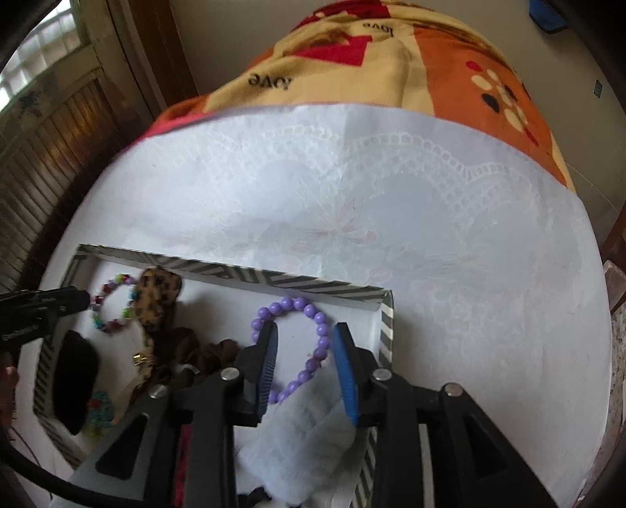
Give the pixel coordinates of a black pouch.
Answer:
(75, 374)

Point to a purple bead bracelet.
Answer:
(318, 327)

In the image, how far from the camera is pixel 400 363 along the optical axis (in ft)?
0.48

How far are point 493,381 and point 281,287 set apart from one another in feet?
0.60

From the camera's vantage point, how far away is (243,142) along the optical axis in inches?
8.23

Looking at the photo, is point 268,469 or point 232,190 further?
point 232,190

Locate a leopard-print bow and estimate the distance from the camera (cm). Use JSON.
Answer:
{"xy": [157, 290], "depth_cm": 13.7}

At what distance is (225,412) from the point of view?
6.1 centimetres

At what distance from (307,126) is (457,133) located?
0.14 m

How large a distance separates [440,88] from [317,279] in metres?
0.26

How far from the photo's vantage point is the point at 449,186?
0.538 ft

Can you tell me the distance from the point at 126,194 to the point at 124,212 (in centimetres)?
2.6

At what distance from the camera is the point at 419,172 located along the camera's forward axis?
0.17m

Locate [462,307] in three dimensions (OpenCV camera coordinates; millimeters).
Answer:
(125, 32, 156)

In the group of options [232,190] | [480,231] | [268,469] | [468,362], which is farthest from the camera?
[232,190]

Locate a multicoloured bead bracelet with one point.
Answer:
(101, 298)

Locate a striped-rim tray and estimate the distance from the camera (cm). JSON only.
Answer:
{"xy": [274, 275], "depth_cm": 15.1}

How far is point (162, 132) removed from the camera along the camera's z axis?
9.34 inches

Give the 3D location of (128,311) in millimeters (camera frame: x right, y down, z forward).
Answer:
(-161, 41, 177)

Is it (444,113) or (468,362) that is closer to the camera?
(468,362)

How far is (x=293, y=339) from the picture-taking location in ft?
0.53

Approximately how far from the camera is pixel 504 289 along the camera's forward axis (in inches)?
5.95
